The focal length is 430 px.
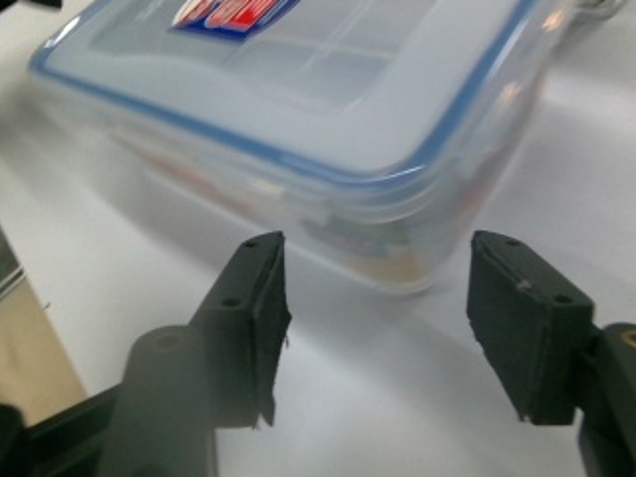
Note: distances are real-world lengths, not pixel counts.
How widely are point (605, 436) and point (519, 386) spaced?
16 millimetres

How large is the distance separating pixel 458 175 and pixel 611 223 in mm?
73

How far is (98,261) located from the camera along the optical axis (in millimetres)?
211

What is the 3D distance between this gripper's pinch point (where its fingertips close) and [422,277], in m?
0.04

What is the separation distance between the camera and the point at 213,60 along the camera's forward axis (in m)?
0.14

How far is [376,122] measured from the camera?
4.22 inches

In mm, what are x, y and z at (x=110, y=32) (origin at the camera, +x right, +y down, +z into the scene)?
(-85, -85, 181)

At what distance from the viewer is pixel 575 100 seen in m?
0.17

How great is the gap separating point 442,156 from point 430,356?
6.9 centimetres

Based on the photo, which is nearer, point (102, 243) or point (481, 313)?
point (481, 313)

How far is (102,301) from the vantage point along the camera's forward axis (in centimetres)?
19.7

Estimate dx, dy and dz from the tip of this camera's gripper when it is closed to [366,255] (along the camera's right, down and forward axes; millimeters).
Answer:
(2, -3, 36)

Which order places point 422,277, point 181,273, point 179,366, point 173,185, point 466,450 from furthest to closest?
point 173,185
point 181,273
point 422,277
point 466,450
point 179,366

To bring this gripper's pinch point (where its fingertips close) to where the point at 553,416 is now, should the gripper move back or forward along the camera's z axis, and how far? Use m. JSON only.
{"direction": "back", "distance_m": 0.036}

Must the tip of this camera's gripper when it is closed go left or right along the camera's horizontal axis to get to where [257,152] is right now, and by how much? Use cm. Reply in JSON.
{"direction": "left", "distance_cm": 3.1}

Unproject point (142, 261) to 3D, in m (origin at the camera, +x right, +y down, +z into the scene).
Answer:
(-0.080, 0.010, 0.201)

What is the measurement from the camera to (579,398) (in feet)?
0.24

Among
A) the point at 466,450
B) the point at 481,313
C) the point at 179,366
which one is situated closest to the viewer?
the point at 179,366

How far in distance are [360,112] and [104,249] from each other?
0.16 m

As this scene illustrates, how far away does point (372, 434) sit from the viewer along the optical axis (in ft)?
0.43

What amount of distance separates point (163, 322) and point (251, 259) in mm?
107

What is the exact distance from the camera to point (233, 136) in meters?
0.12

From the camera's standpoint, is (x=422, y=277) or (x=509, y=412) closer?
(x=509, y=412)

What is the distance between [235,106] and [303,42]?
1.14 inches

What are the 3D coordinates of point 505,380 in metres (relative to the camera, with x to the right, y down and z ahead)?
(0.038, 0.029, 0.085)

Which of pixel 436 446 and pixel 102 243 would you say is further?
pixel 102 243

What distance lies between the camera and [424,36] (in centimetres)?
11.6
